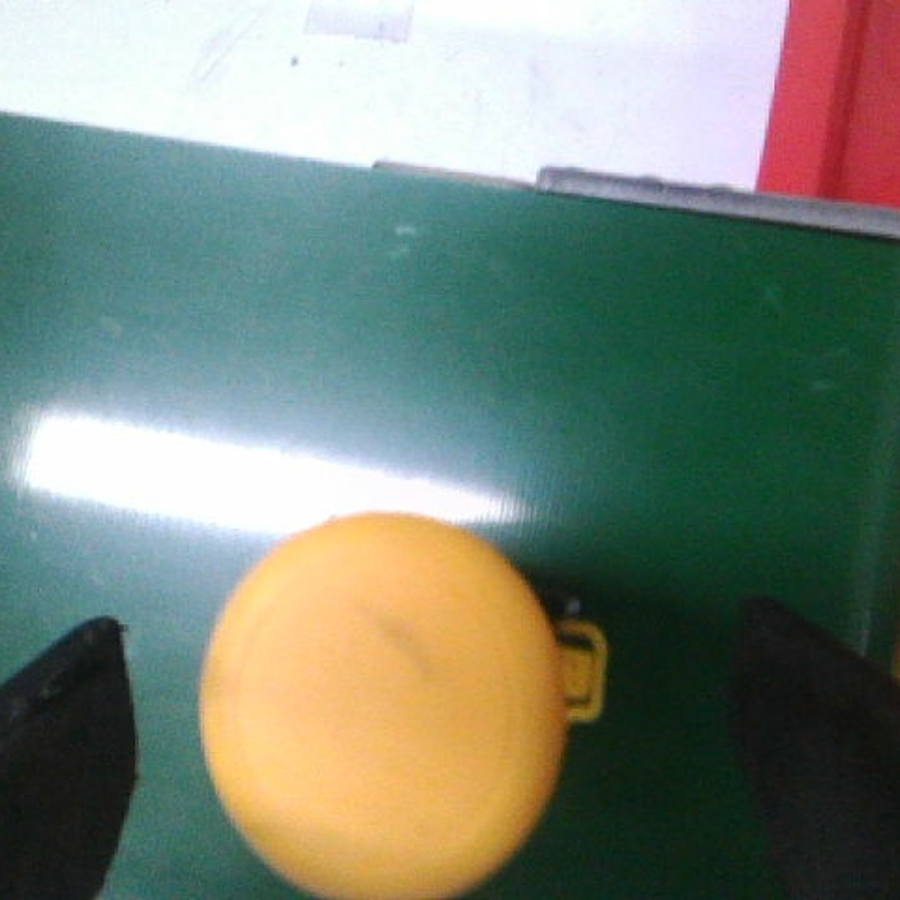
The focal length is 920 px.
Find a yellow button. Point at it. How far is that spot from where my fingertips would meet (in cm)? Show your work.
Where the fingertips would meet: at (447, 681), depth ~ 11.7 cm
Yellow button: at (385, 711), depth ~ 9.6 cm
Forward = object depth - fingertip depth = 9.6 - 11.7 = -2.1 cm
Right of the fingertips ~ -0.7 cm
Down from the fingertips ~ -0.3 cm
Straight-line distance = sqrt(forward**2 + right**2 + down**2) = sqrt((-2.1)**2 + (-0.7)**2 + (-0.3)**2) = 2.2 cm
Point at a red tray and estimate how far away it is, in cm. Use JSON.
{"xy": [872, 126], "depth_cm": 24.1}
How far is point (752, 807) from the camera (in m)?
0.156
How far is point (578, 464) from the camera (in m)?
0.168
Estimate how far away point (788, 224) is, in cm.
17.0
